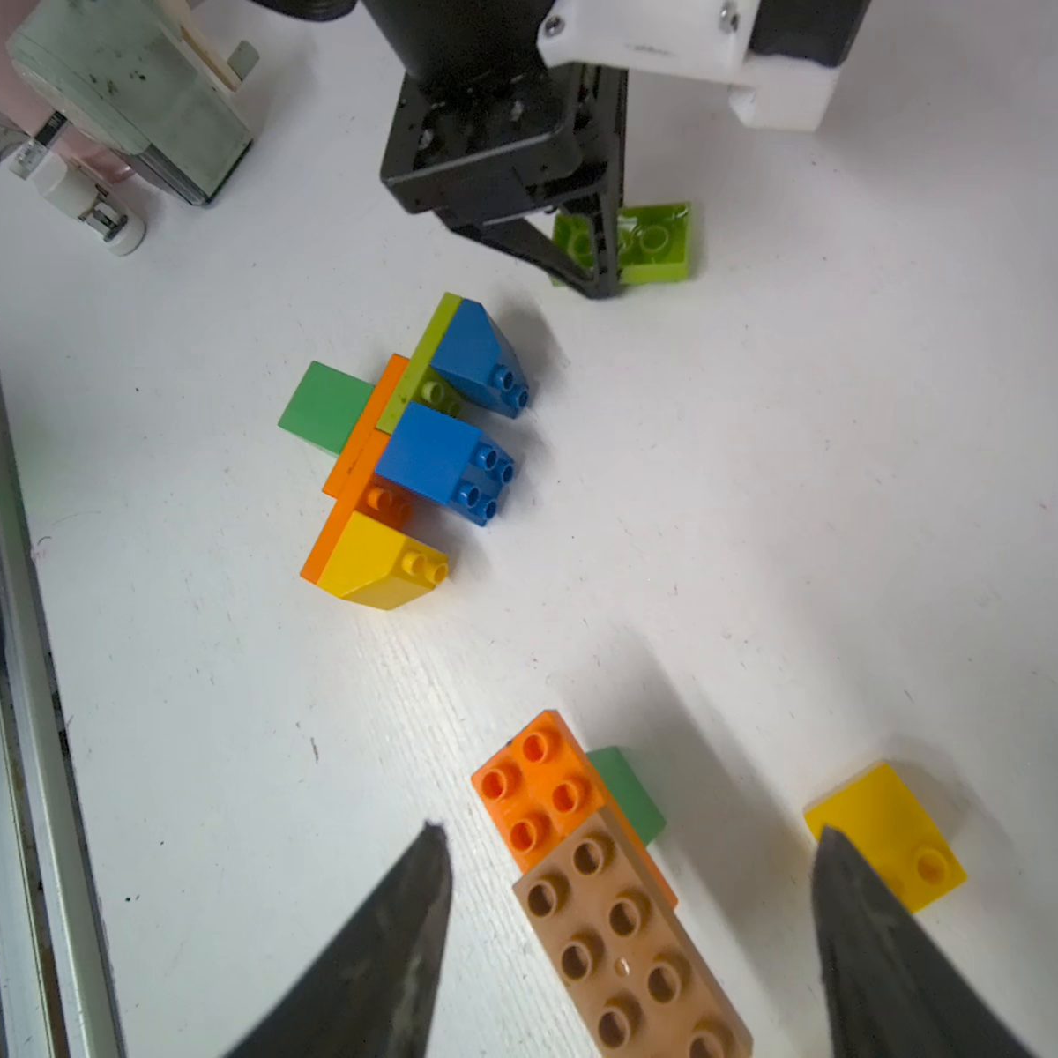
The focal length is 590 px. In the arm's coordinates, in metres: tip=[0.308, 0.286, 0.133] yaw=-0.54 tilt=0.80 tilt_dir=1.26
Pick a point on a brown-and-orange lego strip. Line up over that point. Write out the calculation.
Brown-and-orange lego strip: at (624, 943)
Spot straight below the gripper: (698, 791)
Offset right in the picture: about -0.014 m
Offset up in the picture: about -0.031 m
Picture right, in the arm's axes = (cos(yaw), sin(yaw)) = (cos(-0.54), sin(-0.54)) = (0.858, -0.514)
Picture up, in the arm's axes = (-sin(yaw), cos(yaw)) = (0.514, 0.858)
Move = offset right * picture right + offset up * picture up = -0.014 * (0.858, -0.514) + (-0.031) * (0.514, 0.858) = (-0.028, -0.019) m
Target = tip + move = (0.308, 0.286) + (-0.028, -0.019) = (0.280, 0.267) m
Distance to move = sqrt((-0.028)^2 + (-0.019)^2) = 0.034 m
Already lined up (within 0.02 m)? 0.034 >= 0.02, so no
